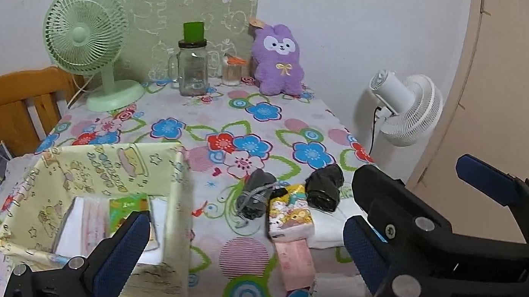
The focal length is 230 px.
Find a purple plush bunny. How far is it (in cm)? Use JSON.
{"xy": [279, 60], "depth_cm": 58.2}
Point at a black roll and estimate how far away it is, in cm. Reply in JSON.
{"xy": [324, 187], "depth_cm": 27.5}
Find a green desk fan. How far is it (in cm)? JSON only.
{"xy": [89, 45], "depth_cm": 37.2}
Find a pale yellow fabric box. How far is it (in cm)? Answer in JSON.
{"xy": [53, 185], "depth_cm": 22.6}
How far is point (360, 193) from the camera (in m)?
0.093
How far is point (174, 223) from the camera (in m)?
0.175
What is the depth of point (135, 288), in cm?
15.3
